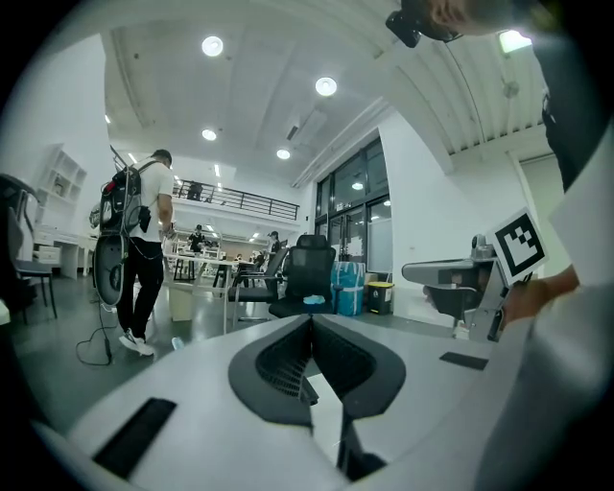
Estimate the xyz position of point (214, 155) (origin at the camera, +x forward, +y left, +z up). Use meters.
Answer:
(4.746, 3.791, 3.633)

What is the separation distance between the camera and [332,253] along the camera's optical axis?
4.914ft

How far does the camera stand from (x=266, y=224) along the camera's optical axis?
18.132ft

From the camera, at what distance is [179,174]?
4.92 metres

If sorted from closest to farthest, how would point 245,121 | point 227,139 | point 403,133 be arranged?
1. point 403,133
2. point 245,121
3. point 227,139

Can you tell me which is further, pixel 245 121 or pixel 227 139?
pixel 227 139

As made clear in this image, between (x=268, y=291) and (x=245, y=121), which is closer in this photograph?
(x=268, y=291)

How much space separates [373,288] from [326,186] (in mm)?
4260

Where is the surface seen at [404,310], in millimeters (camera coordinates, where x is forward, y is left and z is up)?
(1983, -1585, -1076)

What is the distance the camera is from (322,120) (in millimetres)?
3442

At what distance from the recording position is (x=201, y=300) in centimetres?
195.4

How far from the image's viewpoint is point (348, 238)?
3.92 m

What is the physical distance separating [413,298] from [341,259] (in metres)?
2.29

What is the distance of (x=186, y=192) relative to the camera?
432.2cm

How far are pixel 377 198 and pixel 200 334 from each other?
3.89 m

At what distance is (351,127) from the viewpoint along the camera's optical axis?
324.9 cm

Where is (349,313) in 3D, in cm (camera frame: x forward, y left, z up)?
(206.1, -65.3, -106.2)

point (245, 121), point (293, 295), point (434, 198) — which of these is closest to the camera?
point (293, 295)

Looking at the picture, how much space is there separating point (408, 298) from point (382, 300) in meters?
0.43

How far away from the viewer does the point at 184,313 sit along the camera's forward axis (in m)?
1.21

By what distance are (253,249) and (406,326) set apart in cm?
714.8

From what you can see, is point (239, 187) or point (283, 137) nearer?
point (283, 137)

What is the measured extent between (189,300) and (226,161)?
600.1 cm
